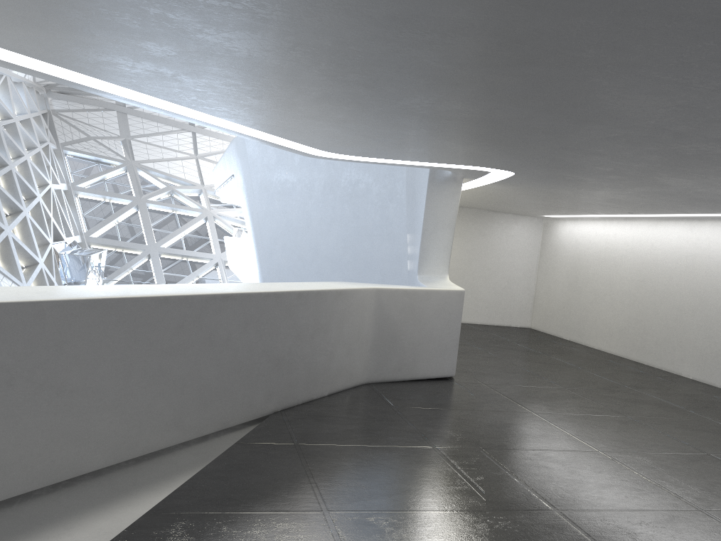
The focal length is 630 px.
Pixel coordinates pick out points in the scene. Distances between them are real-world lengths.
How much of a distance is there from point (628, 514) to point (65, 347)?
5690 mm

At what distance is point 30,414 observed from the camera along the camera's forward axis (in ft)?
17.7

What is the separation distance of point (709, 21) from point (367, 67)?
2.45 meters

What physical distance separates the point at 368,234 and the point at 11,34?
511 inches

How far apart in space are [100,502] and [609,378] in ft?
37.4

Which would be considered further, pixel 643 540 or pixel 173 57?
pixel 643 540

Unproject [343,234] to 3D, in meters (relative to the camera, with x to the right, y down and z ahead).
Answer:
(-0.51, -1.04, 18.45)

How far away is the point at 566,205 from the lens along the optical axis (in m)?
16.1

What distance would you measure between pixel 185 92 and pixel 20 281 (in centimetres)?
2653

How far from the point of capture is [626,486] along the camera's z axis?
718 centimetres

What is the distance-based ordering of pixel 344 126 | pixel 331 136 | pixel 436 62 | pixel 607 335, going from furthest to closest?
pixel 607 335, pixel 331 136, pixel 344 126, pixel 436 62

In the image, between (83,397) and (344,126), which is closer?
(83,397)

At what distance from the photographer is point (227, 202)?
3867cm

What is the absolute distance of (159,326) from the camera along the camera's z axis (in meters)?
6.56

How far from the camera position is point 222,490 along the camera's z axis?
589cm

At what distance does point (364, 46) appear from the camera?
456 cm

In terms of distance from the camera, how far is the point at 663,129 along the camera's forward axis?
21.0ft

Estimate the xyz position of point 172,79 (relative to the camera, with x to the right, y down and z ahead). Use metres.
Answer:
(-1.77, -1.80, 5.95)

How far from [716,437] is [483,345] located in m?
7.39

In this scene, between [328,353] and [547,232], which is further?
[547,232]

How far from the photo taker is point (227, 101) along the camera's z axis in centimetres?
670

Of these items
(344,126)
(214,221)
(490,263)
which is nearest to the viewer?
(344,126)

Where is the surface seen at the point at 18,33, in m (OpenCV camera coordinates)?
(-2.67, -1.85, 4.91)
